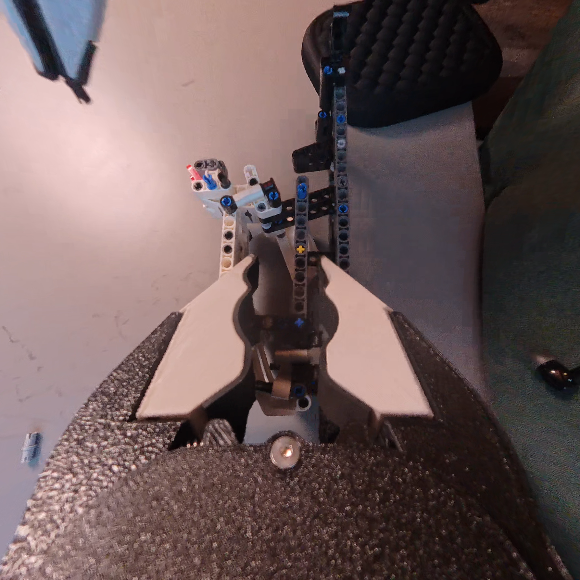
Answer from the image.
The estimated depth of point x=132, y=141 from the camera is 22 centimeters.
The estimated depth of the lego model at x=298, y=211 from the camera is 15 centimeters.
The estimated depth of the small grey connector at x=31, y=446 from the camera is 16 centimeters.
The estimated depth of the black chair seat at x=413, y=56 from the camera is 23 centimeters.
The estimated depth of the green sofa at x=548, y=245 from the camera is 14 centimeters.
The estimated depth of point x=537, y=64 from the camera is 18 centimeters.
